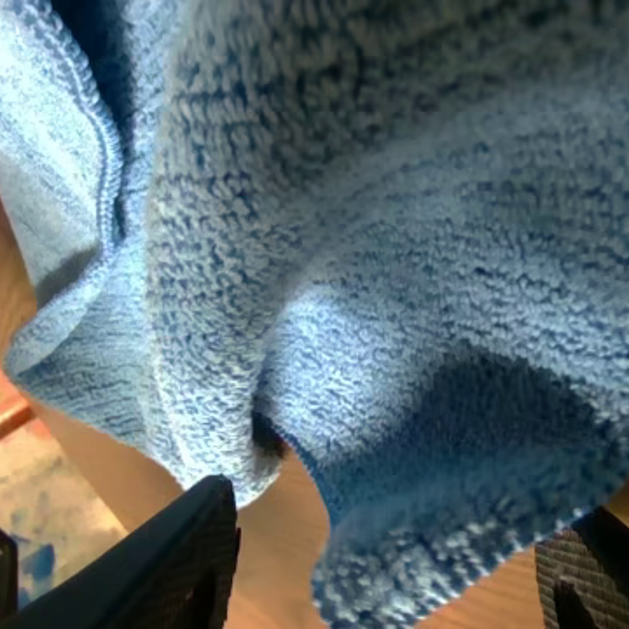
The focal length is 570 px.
Operator: sideways and vertical correction to aim the gripper at the blue cloth seen at (348, 194)?
A: 0.004 m left, then 0.054 m down
B: 0.004 m left, then 0.054 m up
Robot: B
Operator: Depth reading at the blue cloth seen at (348, 194)?
A: 0.035 m
B: 0.076 m
Robot: B
